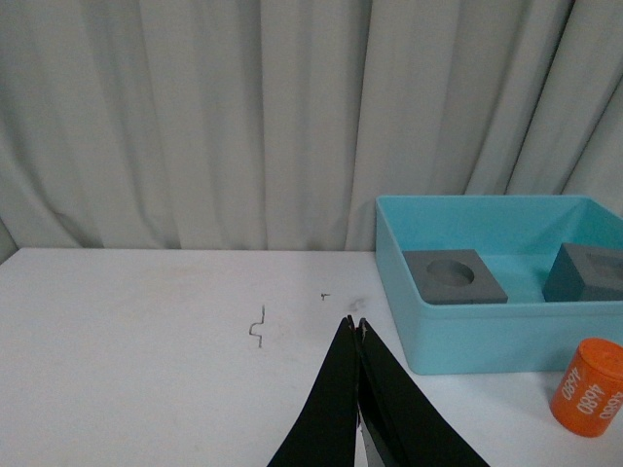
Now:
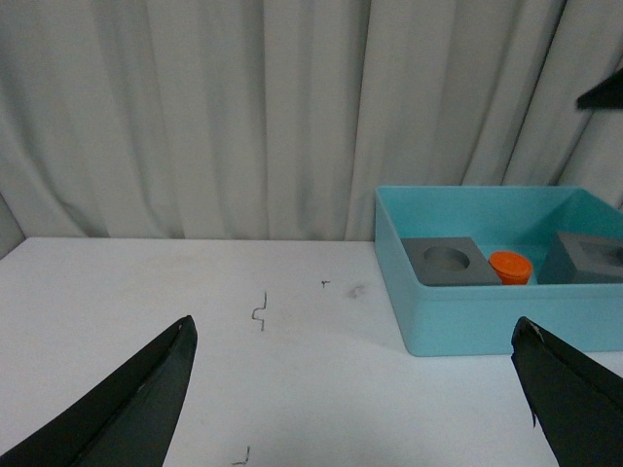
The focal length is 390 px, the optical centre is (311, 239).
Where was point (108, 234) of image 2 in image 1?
[102, 245]
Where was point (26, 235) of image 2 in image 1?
[19, 246]
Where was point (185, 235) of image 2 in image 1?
[181, 246]
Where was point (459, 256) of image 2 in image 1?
[464, 270]
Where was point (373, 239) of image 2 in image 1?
[373, 250]
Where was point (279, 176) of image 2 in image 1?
[278, 186]
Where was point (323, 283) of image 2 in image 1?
[323, 296]
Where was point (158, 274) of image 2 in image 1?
[153, 287]
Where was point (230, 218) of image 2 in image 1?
[227, 228]
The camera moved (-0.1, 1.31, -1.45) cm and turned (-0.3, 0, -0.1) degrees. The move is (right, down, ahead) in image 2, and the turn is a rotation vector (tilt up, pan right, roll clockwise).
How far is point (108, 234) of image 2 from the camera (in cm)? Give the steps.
Match in image 1: (102, 245)
Lens distortion: small
With the camera's turn undone = (102, 245) rotated by (0.3, 0, 0.1) degrees = (102, 243)
Shift in y = 243 - 234 = 9 px, too small to triangulate
Depth ≈ 61.6 cm
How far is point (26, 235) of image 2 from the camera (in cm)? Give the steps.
Match in image 1: (19, 246)
Lens distortion: small
With the camera's turn undone = (19, 246) rotated by (0.3, 0, 0.1) degrees = (19, 243)
Shift in y = 243 - 235 = 8 px, too small to triangulate
Depth ≈ 61.4 cm
